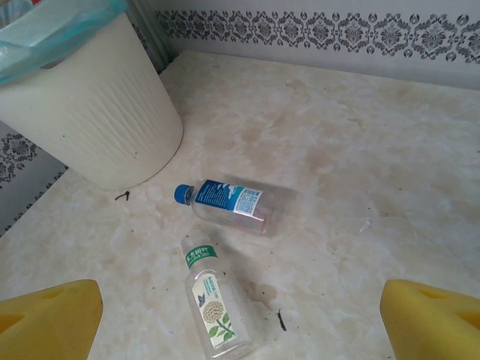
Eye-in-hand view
What three-part shift, in the hand's frame, reaches the white-capped bottle at pixel (213, 307)?
(A) left by 3 cm / up by 19 cm / forward by 16 cm
(B) right by 3 cm / down by 19 cm / forward by 16 cm
(C) left by 3 cm / down by 19 cm / forward by 16 cm
(D) right by 3 cm / up by 19 cm / forward by 16 cm
(C)
How much farther forward along the approach axis is the blue-capped bottle at pixel (229, 204) than the fingertips?
(A) 104 cm
(B) 54 cm
(C) 14 cm
(D) 28 cm
(D)
Tell me if the tool tip is pointed at the blue-capped bottle at pixel (229, 204) with no more than 5 cm of miss.
(A) Yes
(B) No
(B)
Still short of the bin at pixel (97, 127) after the jaws advance 19 cm straight ahead?
(A) No
(B) Yes
(B)
To center the gripper on the bin at pixel (97, 127), go left or right?
(A) right
(B) left
(B)
